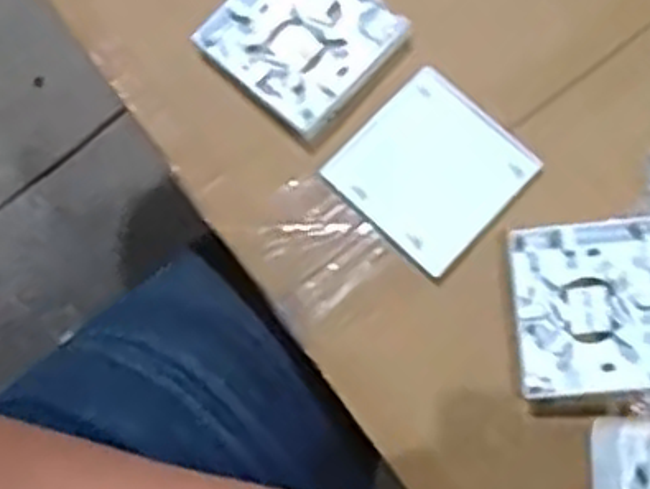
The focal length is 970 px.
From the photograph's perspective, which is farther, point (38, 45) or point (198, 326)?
point (38, 45)

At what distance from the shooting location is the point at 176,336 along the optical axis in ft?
1.763

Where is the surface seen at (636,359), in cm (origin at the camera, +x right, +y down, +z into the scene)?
(15.7, 5.8, 48.2)

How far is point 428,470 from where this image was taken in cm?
49.6

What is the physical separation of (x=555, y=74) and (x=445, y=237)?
0.382 feet

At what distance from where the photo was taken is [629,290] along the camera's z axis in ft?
1.588

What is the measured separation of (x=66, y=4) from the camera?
57.5 cm

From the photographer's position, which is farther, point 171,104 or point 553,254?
point 171,104

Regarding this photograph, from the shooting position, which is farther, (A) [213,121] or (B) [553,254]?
(A) [213,121]

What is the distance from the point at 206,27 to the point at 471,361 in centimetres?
23.5

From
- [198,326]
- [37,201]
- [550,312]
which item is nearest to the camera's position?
[550,312]

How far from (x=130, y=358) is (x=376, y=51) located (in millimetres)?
207

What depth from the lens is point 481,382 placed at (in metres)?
0.489

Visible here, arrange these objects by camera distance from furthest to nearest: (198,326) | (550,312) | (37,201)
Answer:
(37,201) > (198,326) > (550,312)

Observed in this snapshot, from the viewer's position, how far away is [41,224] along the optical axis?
1304 mm

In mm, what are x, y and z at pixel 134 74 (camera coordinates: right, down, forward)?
(-108, -97, 561)

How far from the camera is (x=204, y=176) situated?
0.539m

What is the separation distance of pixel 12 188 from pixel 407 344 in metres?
0.942

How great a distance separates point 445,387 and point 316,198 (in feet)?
0.398

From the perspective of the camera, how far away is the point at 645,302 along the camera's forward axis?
48.2 centimetres

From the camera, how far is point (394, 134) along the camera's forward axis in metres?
0.527

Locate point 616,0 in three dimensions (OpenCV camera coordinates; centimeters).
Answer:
(17.0, -14.2, 54.5)

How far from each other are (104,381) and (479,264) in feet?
0.639
